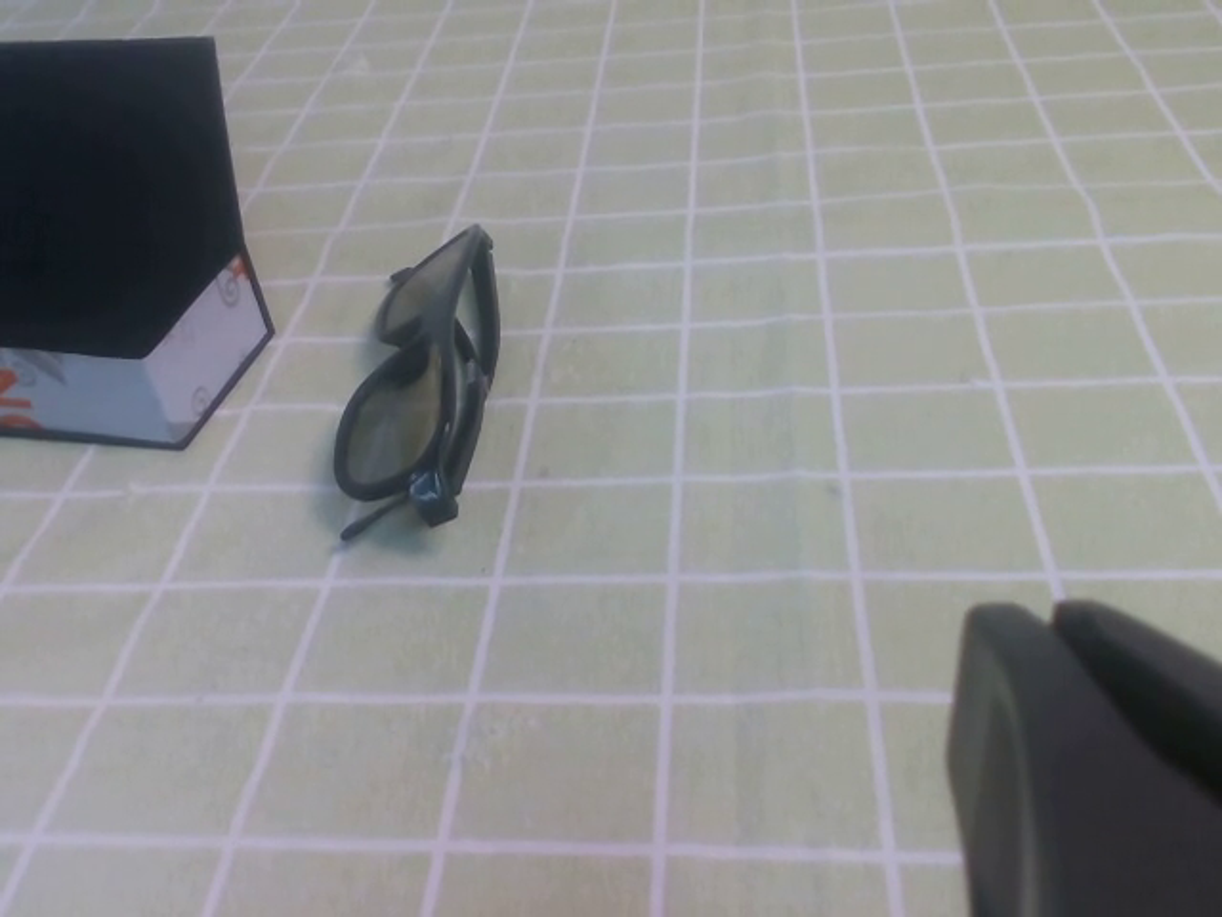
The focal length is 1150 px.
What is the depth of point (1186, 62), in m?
0.52
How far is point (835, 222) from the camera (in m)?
0.45
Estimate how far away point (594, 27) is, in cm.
62.4
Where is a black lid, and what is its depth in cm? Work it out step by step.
Pixel: (121, 218)
Edges: (121, 41), (121, 356)
Size in the image = 356 - 41 = 315 px
Real size ≈ 10.2 cm
Distance = focal length * real size / size in the image = 1150 * 10.2 / 315 = 37.2 cm
